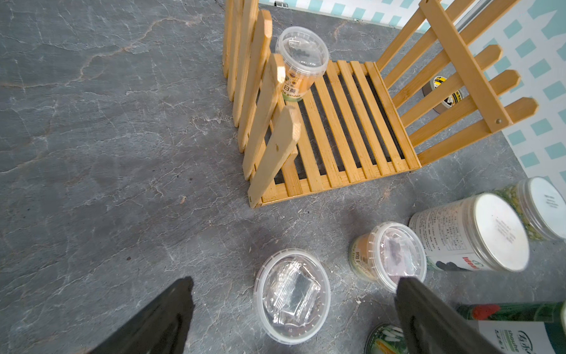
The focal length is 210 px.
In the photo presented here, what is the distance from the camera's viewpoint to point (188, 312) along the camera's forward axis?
9.7 centimetres

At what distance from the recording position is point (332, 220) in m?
0.288

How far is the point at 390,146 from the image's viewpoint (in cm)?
33.9

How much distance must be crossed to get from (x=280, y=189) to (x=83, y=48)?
0.964 feet

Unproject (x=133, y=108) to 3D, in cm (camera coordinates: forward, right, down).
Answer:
(26.4, -18.1, -7.8)

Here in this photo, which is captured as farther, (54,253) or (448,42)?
(448,42)

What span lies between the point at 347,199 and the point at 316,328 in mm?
169

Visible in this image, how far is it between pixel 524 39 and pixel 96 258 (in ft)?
3.058

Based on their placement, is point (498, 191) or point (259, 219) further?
point (498, 191)

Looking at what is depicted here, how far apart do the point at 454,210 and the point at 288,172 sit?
8.41 inches

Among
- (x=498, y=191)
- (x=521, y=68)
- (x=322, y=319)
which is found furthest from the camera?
(x=521, y=68)

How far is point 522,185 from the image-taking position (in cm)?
29.3

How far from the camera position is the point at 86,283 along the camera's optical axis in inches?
7.91

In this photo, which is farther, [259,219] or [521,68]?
[521,68]

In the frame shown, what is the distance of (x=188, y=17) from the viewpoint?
334mm

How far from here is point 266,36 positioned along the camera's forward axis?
0.449 feet

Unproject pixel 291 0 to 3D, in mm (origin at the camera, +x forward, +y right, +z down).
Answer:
(445, 20, -354)

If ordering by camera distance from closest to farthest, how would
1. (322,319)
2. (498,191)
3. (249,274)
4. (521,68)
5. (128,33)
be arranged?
(322,319) < (249,274) < (128,33) < (498,191) < (521,68)

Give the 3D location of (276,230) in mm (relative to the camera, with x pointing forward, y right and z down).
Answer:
(263, -7, 61)

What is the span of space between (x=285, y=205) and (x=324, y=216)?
2.25 inches

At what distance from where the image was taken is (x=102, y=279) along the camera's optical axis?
0.205 metres

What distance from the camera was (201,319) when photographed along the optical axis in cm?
21.4

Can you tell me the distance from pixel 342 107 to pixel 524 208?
0.290m
